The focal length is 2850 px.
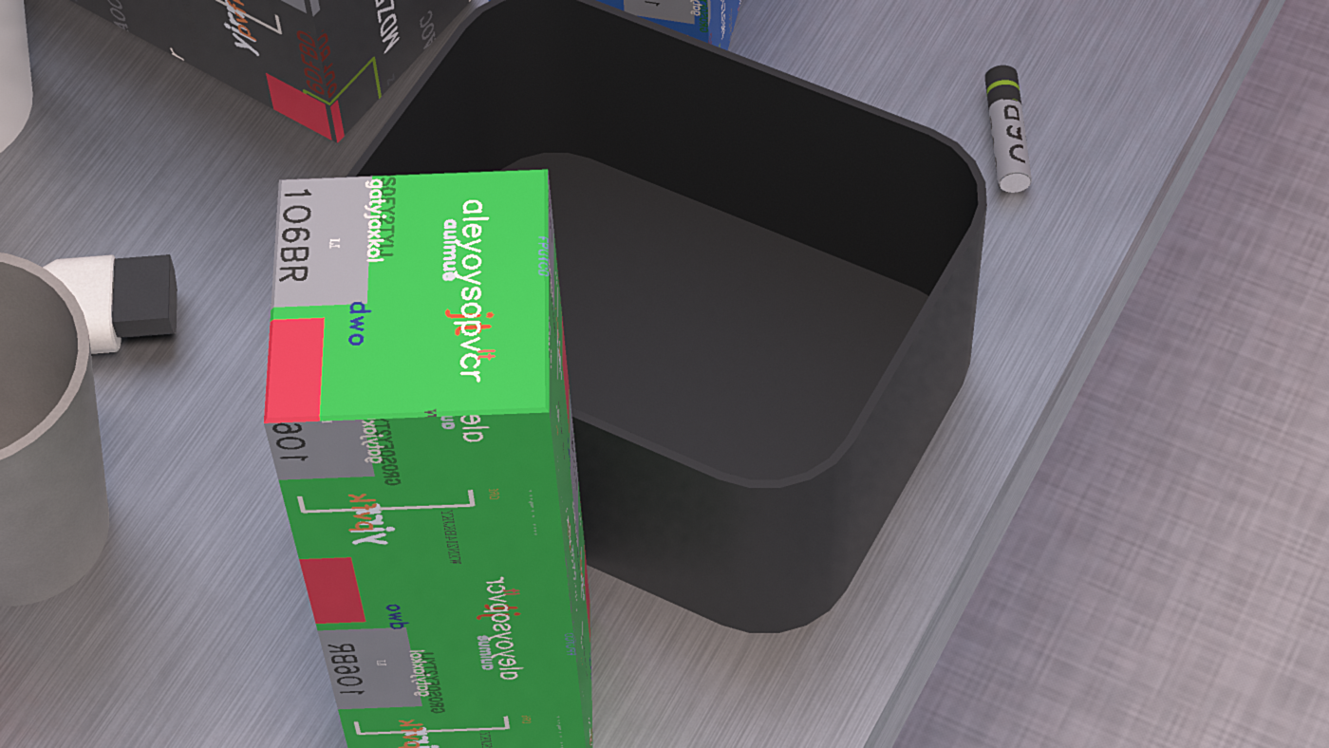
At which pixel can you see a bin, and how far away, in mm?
[720,291], 865 mm

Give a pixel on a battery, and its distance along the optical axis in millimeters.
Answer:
[1007,129], 889 millimeters

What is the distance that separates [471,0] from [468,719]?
305 millimetres

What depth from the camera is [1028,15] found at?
929 millimetres

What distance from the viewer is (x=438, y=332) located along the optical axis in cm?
61.6

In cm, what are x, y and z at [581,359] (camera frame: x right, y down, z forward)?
(-2.5, -0.4, 85.2)

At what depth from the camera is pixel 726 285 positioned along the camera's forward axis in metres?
0.866

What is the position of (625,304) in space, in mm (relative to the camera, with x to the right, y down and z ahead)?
(-12, -21, 863)

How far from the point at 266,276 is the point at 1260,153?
1258 millimetres

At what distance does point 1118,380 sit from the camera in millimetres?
1898

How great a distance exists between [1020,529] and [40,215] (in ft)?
3.426

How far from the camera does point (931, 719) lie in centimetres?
175.8

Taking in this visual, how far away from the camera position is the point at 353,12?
2.872ft

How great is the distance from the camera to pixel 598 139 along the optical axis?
2.905ft

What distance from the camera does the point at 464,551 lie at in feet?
2.136

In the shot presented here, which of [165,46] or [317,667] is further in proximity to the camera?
[165,46]

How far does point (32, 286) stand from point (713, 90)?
0.673ft

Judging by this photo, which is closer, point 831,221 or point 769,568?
point 769,568

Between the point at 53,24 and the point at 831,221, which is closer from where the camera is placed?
the point at 831,221
